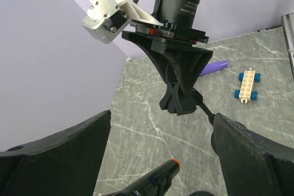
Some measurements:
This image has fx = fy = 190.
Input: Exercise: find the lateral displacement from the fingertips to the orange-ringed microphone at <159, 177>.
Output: Left 0.9 centimeters.
